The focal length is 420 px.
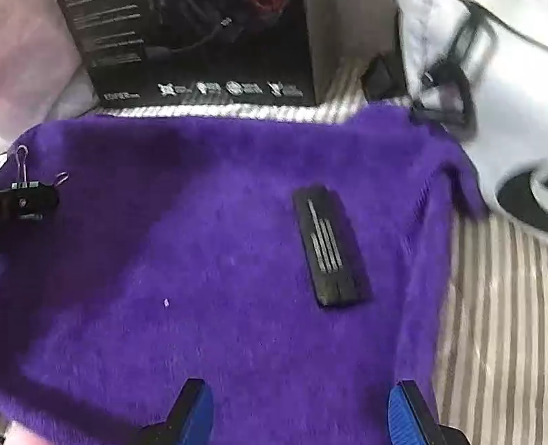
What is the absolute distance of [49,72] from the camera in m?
0.334

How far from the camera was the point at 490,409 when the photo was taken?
0.160 metres

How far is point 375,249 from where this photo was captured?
0.725 feet

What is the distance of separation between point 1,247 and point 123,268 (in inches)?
5.02

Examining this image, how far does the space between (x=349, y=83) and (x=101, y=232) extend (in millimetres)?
230

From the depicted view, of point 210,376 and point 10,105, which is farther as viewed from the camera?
point 10,105

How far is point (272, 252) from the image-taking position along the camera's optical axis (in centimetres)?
23.2

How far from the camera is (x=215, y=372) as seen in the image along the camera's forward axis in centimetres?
19.2

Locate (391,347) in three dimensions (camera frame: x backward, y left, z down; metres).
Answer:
(-0.184, -0.054, 0.057)

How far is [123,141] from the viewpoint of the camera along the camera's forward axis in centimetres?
29.6

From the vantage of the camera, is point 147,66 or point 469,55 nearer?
point 469,55

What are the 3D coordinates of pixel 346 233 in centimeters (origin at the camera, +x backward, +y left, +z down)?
(-22.7, -3.9, 0.6)

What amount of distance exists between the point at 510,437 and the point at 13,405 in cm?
23.5

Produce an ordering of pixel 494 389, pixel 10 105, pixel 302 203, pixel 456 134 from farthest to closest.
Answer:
pixel 10 105
pixel 302 203
pixel 456 134
pixel 494 389

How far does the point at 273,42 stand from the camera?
28.7 centimetres

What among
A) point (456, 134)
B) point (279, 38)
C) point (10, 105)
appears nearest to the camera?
point (456, 134)

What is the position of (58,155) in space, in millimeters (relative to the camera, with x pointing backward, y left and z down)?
(-315, 178, -60)

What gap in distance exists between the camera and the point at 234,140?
267 millimetres

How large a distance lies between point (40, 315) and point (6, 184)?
13.1 centimetres

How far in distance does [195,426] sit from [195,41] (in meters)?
0.284

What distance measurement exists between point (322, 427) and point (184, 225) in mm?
146

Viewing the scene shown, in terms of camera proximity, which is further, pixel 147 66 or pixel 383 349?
pixel 147 66

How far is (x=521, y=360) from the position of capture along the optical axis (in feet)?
0.567
